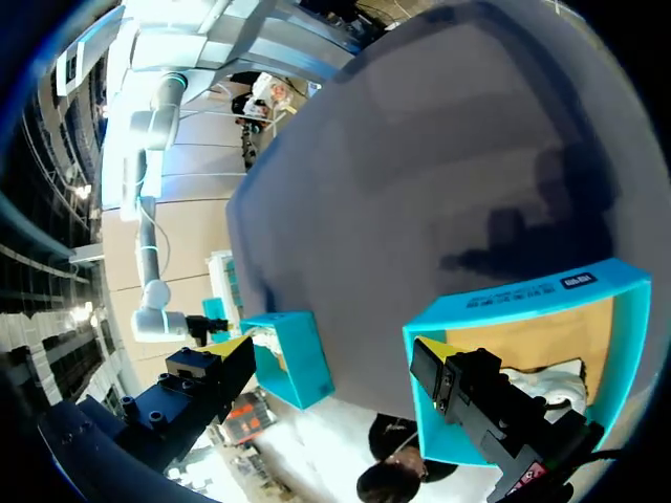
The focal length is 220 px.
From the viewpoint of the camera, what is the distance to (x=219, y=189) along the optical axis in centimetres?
225.8

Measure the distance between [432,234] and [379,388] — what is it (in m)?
0.424

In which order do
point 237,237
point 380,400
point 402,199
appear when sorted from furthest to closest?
point 237,237
point 380,400
point 402,199

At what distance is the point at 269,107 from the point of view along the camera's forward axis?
204.4 centimetres

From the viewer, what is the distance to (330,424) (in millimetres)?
2169

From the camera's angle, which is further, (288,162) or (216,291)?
(216,291)

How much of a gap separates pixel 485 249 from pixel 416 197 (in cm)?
16.3

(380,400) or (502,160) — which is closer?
(502,160)

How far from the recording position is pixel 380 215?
459 mm

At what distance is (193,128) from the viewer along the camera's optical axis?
2.075 meters

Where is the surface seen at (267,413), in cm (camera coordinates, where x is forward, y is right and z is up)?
(360.3, -136.4, -324.8)

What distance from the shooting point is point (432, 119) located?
33.3 centimetres

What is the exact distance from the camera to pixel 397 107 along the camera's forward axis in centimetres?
37.8

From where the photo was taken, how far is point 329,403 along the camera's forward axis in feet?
6.911

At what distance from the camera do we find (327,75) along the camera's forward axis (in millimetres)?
732

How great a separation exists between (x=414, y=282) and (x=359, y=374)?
1.087 ft

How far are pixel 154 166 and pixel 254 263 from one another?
157.3cm

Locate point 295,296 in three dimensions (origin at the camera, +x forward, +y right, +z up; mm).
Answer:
(740, -132, -135)

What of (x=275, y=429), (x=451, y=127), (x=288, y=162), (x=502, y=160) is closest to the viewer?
(x=502, y=160)

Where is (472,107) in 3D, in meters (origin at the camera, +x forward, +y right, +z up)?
(0.270, 0.247, 0.266)

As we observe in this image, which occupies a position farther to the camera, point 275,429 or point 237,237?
point 275,429

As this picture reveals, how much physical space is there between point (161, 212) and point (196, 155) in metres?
0.868

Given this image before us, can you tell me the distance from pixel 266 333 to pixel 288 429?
392.1 centimetres
